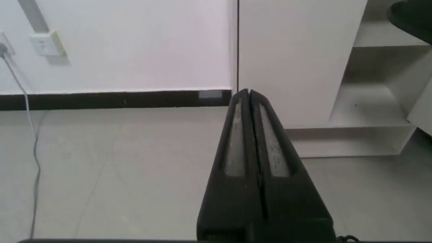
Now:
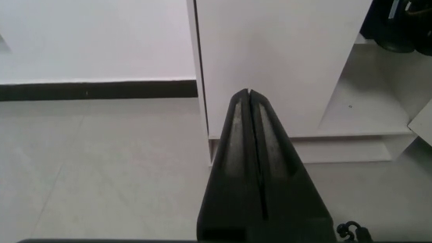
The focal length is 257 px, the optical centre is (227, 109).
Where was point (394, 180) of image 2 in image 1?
[399, 171]
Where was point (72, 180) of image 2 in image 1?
[116, 172]
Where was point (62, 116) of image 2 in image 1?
[104, 120]
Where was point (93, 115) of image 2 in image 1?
[131, 120]
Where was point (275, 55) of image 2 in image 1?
[297, 52]
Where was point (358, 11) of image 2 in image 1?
[357, 17]
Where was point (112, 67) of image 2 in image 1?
[151, 78]
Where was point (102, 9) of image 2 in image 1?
[150, 29]
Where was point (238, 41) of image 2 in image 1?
[270, 40]
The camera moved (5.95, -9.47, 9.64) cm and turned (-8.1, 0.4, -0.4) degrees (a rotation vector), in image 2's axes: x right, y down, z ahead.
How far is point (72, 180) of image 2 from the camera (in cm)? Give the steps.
In image 1: (116, 172)
Lens distortion: small
Corrected for the turn = (116, 172) rotated by (8.1, -0.4, 0.4) degrees = (116, 134)
Shift in y = 134 - 180 = -46 px
Pixels from centre = 134 - 109 = 25 px
Depth = (focal length * move down - pixels from centre * move ahead) / shift = (257 * (-9.47) - 25 * 9.64) / (-46) = (-2433.79 - 241) / (-46) = -2674.79 / (-46) = 58.1 cm
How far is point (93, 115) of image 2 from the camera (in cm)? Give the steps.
In image 1: (131, 120)
Lens distortion: small
Corrected for the turn = (131, 120) rotated by (8.1, -0.4, 0.4) degrees = (129, 83)
Shift in x = 129 - 93 = 36 px
Pixels from centre = 129 - 227 = -98 px
Depth = (focal length * move right - pixels from centre * move ahead) / shift = (257 * 5.95 - (-98) * 9.64) / 36 = (1529.15 - (-944.72)) / 36 = 2473.87 / 36 = 68.7 cm
